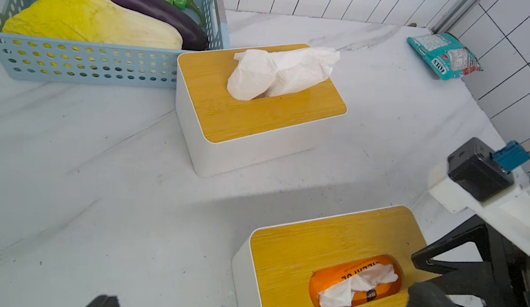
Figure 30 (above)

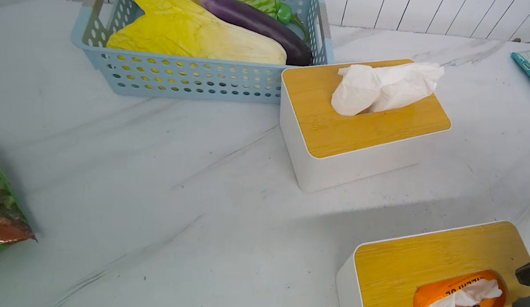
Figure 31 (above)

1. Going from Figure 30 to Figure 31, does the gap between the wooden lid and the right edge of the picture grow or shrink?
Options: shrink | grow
shrink
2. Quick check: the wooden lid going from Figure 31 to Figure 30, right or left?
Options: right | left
left
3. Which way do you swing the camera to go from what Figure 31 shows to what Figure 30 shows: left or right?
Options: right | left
right
